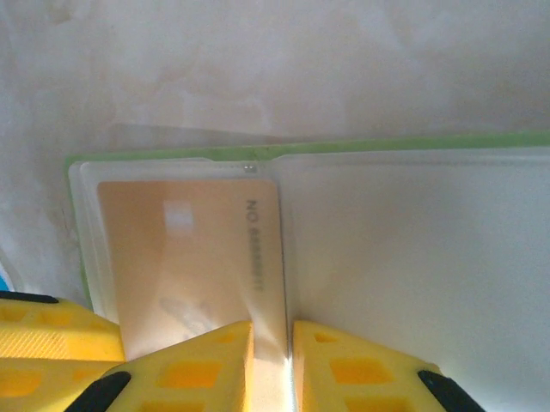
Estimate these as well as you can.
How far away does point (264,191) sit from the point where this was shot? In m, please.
0.085

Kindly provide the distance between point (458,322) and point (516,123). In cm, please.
4.2

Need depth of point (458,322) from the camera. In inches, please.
2.9

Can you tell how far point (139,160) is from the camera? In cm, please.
10.6

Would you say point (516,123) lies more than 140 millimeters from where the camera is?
no

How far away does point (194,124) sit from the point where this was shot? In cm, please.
9.3

